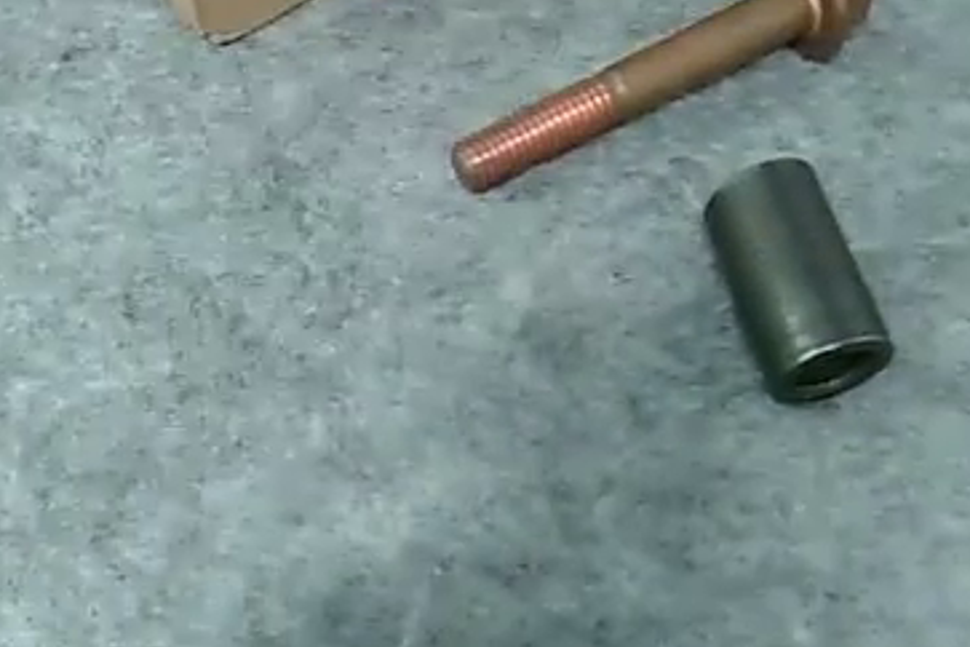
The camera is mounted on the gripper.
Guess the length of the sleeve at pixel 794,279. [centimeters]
3.8 cm

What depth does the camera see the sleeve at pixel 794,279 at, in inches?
7.1 in

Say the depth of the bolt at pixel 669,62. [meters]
0.205 m

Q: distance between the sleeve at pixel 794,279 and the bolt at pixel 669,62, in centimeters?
5.0 cm

